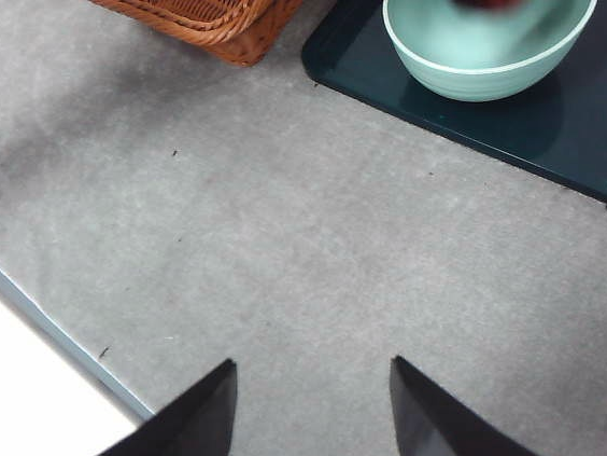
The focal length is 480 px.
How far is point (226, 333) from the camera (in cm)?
31.5
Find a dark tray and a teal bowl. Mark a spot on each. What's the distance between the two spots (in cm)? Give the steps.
Dark tray: at (574, 129), depth ≈ 30.1 cm
Teal bowl: at (470, 54), depth ≈ 33.8 cm
Difference in the image plane ≈ 8.1 cm
Depth difference = 33.8 − 30.1 = 3.7 cm
Total distance = √(difference in the image plane² + depth difference²) = √(8.1² + 3.7²) = 8.9 cm
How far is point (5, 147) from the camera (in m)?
0.44
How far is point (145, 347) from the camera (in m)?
0.33
